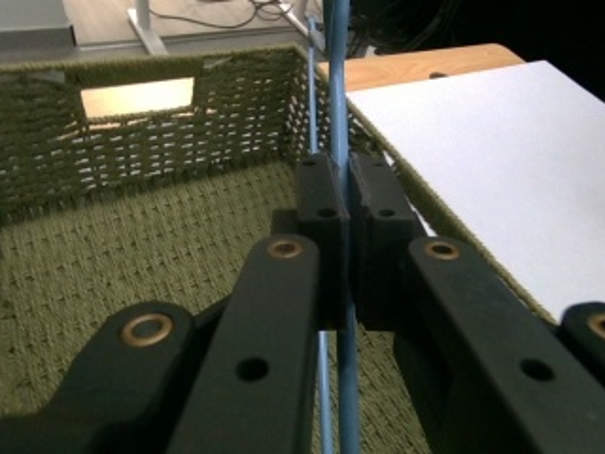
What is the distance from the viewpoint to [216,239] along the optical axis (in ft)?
1.124

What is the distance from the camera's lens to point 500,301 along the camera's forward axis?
66 millimetres

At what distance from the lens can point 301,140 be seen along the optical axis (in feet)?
1.269

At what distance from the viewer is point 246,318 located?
0.207 ft

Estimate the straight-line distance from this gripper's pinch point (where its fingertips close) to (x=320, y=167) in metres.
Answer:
0.014

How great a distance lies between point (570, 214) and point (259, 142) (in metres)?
0.359

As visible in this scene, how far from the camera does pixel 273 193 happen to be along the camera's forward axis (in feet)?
1.259

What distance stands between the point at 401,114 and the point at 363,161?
43.8cm

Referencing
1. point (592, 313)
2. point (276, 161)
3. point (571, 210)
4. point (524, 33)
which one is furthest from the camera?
point (524, 33)

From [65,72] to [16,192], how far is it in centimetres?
10.5

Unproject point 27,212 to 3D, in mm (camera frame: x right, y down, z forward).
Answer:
(-217, -11, 330)

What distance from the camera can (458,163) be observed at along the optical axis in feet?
1.565

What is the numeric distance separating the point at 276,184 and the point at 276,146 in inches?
1.83

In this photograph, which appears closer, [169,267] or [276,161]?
[169,267]

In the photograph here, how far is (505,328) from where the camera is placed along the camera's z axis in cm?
6.0

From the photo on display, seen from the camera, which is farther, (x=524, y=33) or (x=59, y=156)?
(x=524, y=33)

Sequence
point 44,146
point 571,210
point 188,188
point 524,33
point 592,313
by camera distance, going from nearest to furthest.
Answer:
point 592,313 → point 44,146 → point 188,188 → point 571,210 → point 524,33

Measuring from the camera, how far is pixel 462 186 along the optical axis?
0.450 metres

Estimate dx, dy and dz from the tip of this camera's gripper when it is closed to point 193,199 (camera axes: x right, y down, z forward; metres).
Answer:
(-0.104, -0.020, 0.259)

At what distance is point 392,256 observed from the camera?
0.088 m

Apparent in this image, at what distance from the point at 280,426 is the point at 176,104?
44.4cm

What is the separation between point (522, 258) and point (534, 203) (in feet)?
0.312

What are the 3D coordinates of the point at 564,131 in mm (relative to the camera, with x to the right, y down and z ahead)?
(383, -140, 584)

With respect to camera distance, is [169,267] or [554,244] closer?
[169,267]

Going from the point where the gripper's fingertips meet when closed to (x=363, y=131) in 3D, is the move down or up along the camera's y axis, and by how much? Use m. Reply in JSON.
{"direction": "up", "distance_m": 0.066}

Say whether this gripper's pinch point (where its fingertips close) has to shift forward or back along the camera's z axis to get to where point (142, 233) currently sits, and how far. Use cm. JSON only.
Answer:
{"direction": "forward", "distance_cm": 22.8}

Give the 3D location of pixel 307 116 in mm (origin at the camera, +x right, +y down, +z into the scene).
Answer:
(5, -101, 374)
